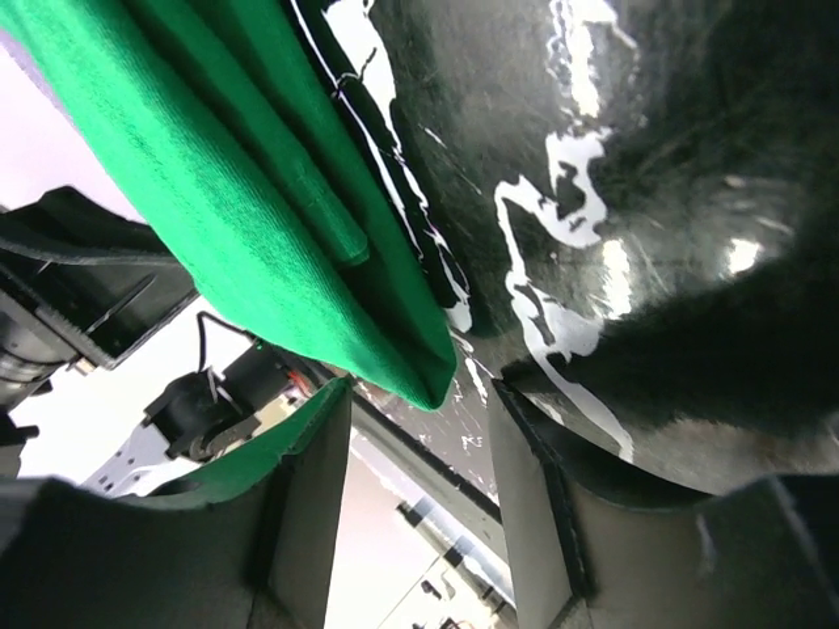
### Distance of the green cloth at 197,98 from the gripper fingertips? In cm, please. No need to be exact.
About 9 cm

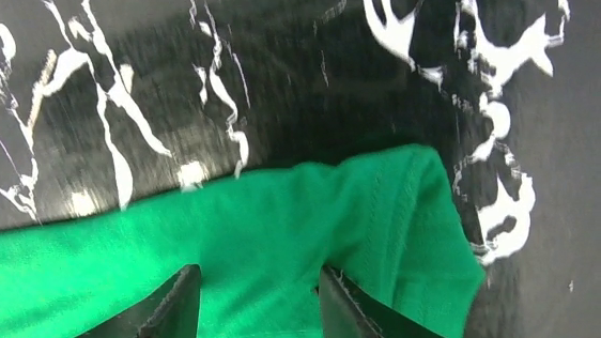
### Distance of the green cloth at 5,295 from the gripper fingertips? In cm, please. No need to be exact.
About 12 cm

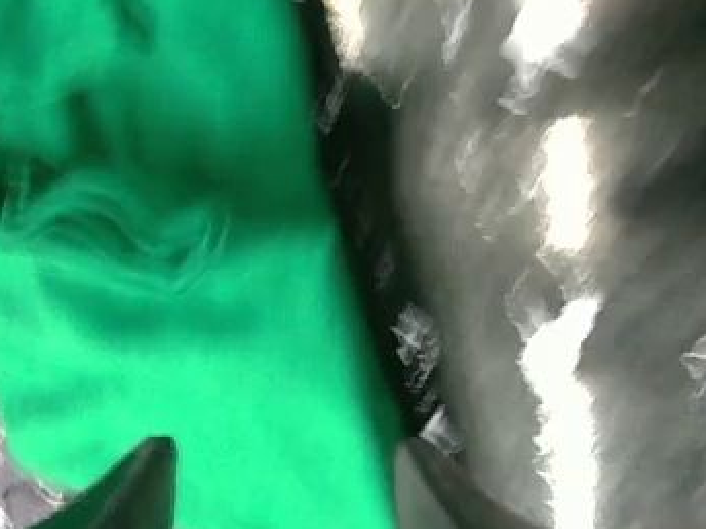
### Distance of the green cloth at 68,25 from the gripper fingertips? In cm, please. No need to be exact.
About 12 cm

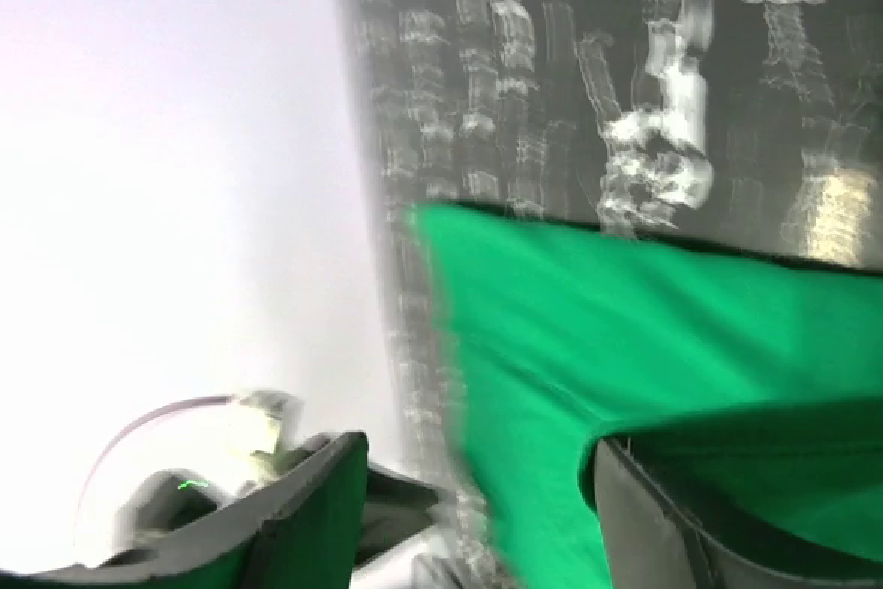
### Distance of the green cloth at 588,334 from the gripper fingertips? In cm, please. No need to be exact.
About 17 cm

